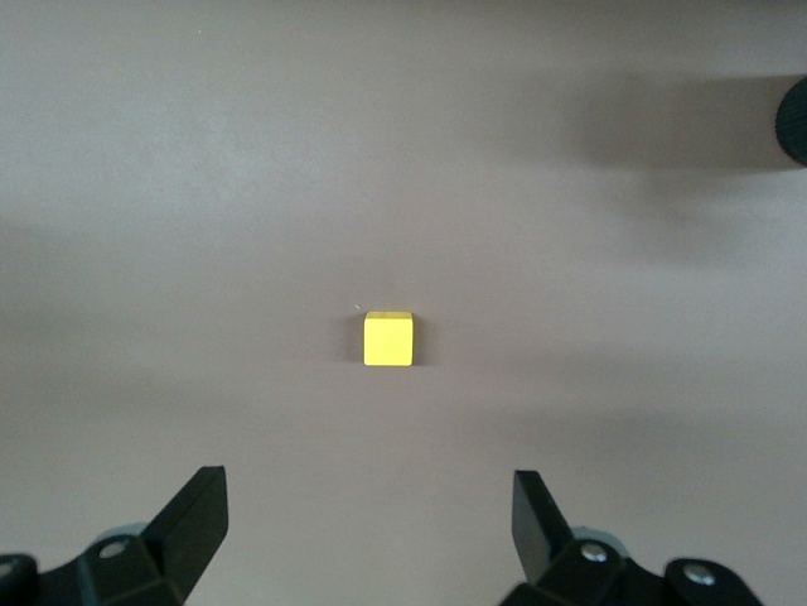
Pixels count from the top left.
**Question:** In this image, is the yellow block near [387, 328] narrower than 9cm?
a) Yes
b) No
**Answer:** a) Yes

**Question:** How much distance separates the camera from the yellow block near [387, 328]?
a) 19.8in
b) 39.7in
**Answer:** a) 19.8in

